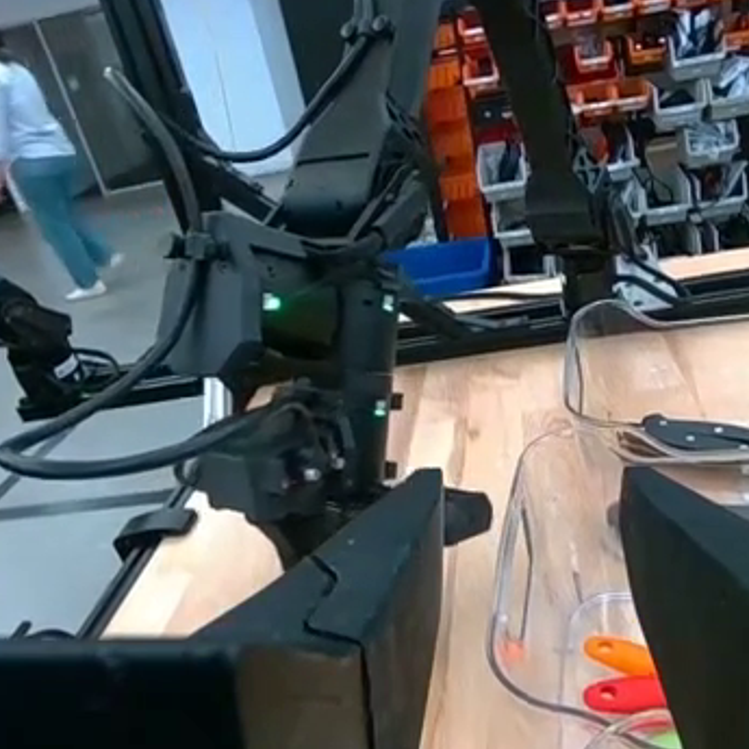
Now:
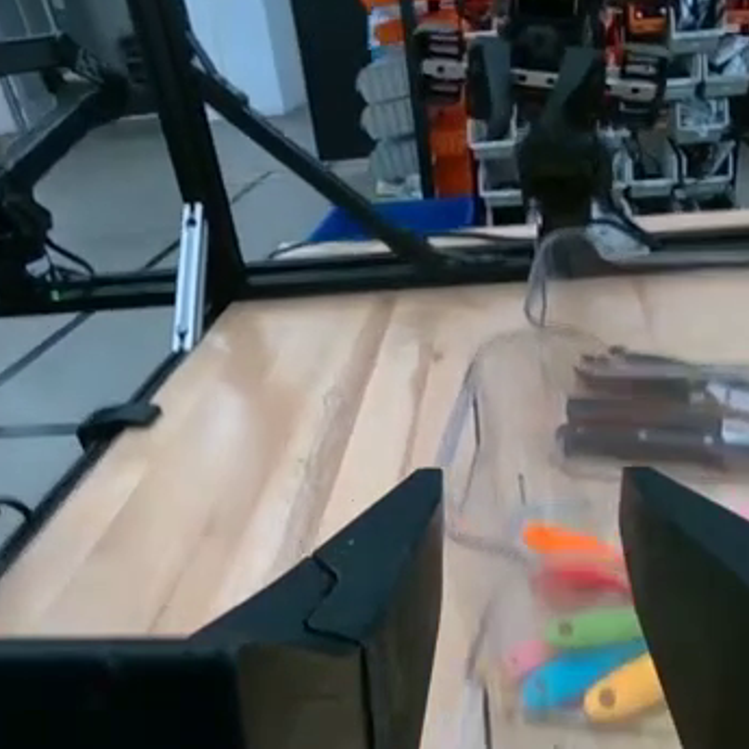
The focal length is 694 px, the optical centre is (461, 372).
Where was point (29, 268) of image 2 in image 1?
[57, 370]
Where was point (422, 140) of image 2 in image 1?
[432, 185]
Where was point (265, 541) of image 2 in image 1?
hidden
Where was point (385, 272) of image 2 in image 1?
[409, 345]
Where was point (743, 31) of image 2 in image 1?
[744, 50]
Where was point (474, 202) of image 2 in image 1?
[490, 245]
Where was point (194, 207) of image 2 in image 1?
hidden
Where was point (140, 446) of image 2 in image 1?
[178, 557]
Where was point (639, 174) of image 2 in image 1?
[653, 203]
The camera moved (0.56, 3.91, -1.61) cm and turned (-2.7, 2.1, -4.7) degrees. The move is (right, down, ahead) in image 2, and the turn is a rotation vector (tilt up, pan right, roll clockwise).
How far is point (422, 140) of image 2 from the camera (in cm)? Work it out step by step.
Match in image 1: (432, 185)
Lens distortion: small
With the camera's turn undone = (432, 185) rotated by (2.7, -2.1, 4.7) degrees = (423, 146)
Shift in y = 146 - 140 = 6 px, too small to triangulate
Depth by eye ≈ 281.5 cm
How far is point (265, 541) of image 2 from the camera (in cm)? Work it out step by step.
Match in image 1: hidden, so can't triangulate
Depth by eye ≈ 42.1 cm
